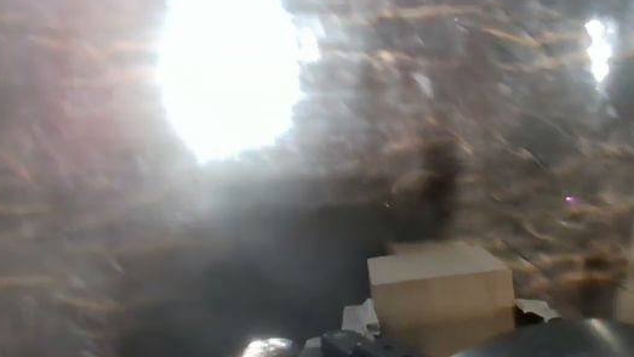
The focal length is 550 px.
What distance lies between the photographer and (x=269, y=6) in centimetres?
32.1

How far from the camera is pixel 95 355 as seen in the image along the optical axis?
12.92 inches

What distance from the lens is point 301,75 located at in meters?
0.327

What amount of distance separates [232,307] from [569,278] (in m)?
0.223

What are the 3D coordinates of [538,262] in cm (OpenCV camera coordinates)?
(14.8, 5.6, 35.8)

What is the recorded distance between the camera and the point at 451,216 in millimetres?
347

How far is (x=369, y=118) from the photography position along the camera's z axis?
0.334m

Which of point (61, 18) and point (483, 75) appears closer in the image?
point (61, 18)

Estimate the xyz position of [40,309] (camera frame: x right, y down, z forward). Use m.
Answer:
(-0.157, 0.075, 0.322)

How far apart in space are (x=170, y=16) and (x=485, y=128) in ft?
0.654

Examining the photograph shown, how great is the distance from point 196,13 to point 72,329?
0.639 feet

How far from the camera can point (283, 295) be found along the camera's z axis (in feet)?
1.111

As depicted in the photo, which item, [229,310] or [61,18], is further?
[229,310]

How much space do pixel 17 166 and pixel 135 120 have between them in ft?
0.222

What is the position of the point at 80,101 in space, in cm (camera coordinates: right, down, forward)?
(-13.1, -4.2, 31.4)

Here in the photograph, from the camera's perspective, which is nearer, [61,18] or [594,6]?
[61,18]

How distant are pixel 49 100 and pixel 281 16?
0.448 ft

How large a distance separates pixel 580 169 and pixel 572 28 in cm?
9.0

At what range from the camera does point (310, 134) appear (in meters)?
0.331

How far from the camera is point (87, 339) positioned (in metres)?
0.327

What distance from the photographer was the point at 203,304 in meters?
0.333
